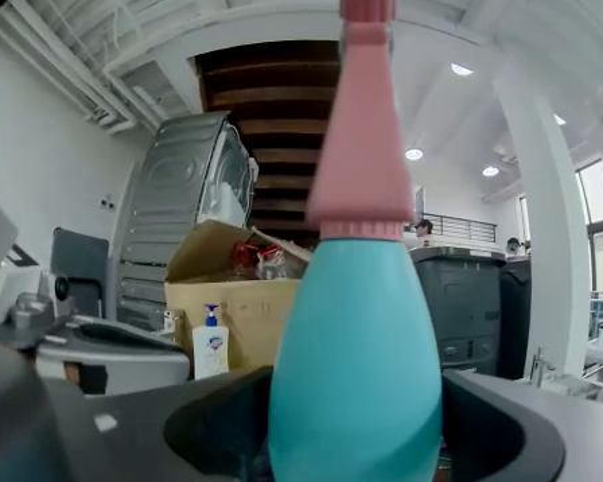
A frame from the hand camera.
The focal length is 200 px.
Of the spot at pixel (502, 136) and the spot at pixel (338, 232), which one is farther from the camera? the spot at pixel (502, 136)
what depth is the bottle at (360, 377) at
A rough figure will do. around 2 inches
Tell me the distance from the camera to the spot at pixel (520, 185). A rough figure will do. around 137 inches
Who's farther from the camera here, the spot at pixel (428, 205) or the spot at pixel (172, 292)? the spot at pixel (428, 205)
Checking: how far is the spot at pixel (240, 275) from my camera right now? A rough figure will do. around 34 inches
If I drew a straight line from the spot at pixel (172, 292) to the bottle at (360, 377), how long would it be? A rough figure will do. around 27 inches
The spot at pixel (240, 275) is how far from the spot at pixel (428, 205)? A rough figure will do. around 241 inches
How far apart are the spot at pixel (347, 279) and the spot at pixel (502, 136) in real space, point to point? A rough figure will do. around 228 inches
